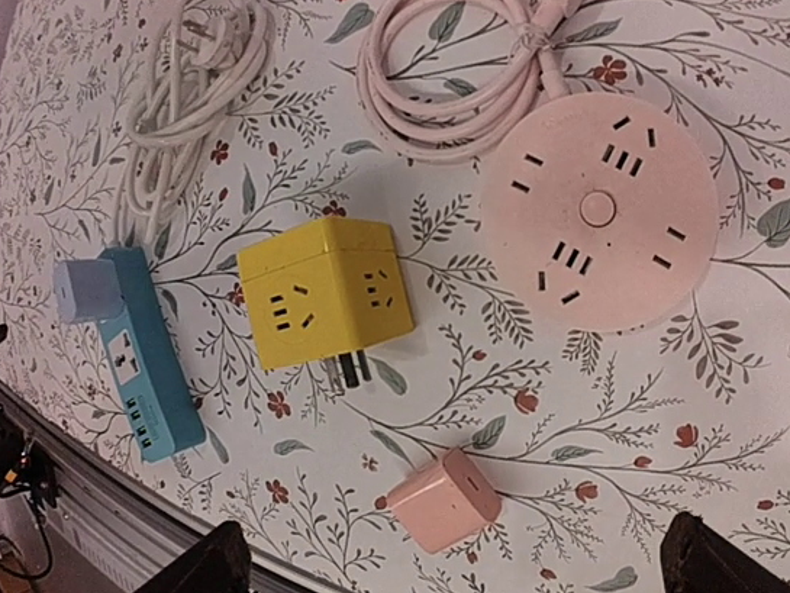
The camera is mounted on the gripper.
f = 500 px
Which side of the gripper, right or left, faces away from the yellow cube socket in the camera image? right
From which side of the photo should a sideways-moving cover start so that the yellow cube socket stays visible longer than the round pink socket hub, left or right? right
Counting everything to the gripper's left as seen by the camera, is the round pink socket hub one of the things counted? no
